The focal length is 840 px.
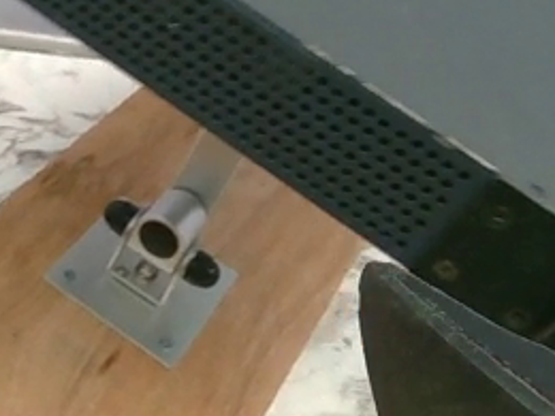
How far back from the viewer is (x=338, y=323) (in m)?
0.625

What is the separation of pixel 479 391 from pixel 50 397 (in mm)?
405

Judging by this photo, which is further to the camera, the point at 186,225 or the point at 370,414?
the point at 370,414

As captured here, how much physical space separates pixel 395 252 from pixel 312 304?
0.358 meters

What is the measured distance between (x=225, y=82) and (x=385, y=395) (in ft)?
0.413

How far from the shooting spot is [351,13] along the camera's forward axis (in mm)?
252

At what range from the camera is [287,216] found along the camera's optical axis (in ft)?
2.158

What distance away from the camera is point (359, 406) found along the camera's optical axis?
0.581 metres

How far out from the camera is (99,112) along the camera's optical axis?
0.666 m

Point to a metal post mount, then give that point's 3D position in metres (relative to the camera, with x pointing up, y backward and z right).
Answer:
(150, 263), at (-0.034, -0.519, -0.080)

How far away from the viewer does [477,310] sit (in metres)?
0.251

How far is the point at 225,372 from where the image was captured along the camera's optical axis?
1.749ft

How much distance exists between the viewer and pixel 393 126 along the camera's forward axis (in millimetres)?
231

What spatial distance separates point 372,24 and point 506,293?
0.086m

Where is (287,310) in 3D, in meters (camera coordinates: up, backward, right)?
(-0.071, -0.592, 0.005)

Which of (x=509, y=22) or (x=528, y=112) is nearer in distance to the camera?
(x=528, y=112)

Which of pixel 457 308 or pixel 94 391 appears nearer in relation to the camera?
pixel 457 308

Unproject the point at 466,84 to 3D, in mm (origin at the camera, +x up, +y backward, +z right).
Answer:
(37, -255, 54)
